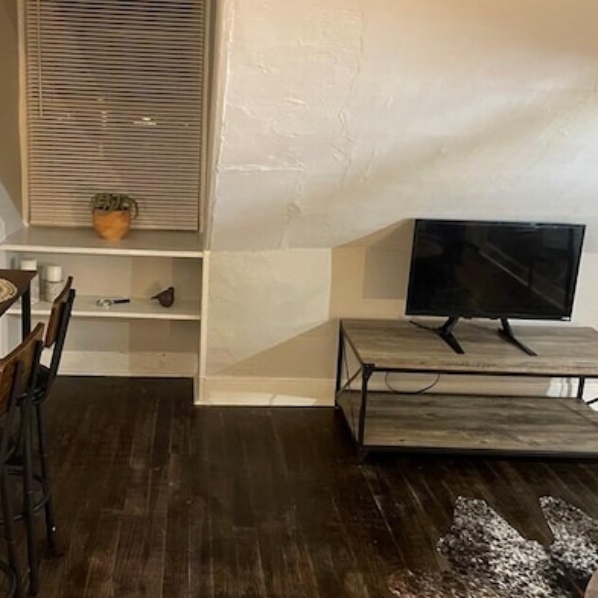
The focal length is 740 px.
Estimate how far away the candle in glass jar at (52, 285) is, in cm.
403.5
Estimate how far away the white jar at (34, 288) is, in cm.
399.8
